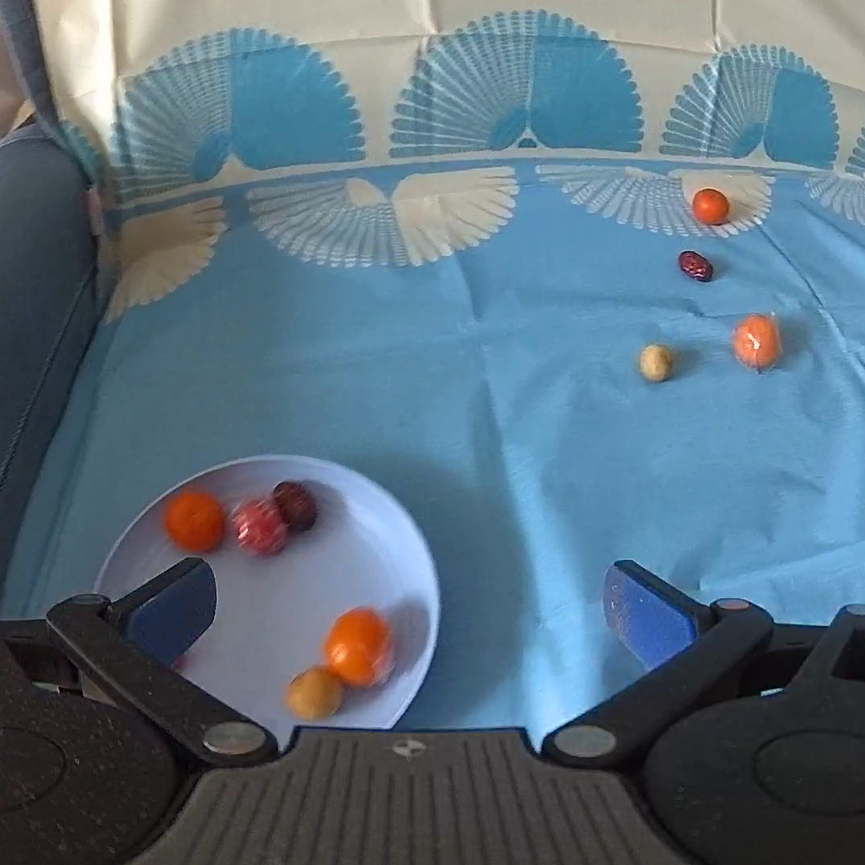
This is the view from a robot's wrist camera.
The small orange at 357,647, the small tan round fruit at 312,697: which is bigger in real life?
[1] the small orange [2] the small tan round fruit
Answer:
[1]
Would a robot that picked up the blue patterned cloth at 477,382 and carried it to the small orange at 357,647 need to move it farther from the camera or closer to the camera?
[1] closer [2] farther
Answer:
[1]
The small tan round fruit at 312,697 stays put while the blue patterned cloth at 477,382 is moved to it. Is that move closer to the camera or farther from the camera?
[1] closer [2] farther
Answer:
[1]
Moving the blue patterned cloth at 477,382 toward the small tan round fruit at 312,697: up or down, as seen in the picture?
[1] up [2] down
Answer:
[2]
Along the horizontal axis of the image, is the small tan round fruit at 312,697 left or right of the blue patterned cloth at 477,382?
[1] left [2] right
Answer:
[1]
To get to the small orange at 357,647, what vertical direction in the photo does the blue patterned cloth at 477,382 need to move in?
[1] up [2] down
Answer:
[2]
